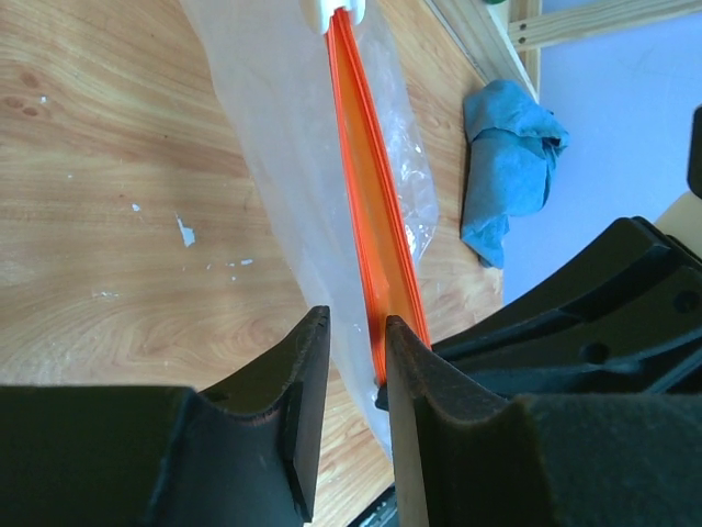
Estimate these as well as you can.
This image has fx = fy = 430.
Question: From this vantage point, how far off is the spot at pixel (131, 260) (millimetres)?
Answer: 187

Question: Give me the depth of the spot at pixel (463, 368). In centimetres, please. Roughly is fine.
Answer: 16

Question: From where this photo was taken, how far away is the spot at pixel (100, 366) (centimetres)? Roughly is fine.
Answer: 18

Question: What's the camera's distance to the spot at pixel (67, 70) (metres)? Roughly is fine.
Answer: 0.16

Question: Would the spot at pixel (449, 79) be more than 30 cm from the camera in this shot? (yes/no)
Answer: yes

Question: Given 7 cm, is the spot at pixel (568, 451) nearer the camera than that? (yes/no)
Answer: yes

